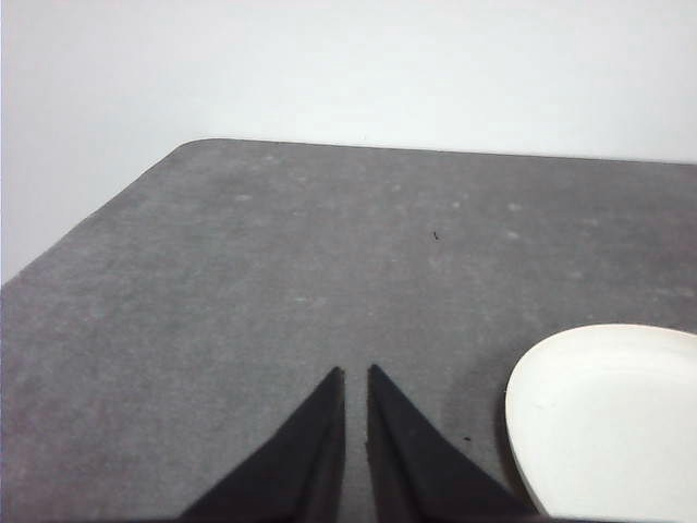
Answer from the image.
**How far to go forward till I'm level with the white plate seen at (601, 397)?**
15.3 cm

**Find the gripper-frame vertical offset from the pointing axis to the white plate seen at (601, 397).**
down by 11.5 cm

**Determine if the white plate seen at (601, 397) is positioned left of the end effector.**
no

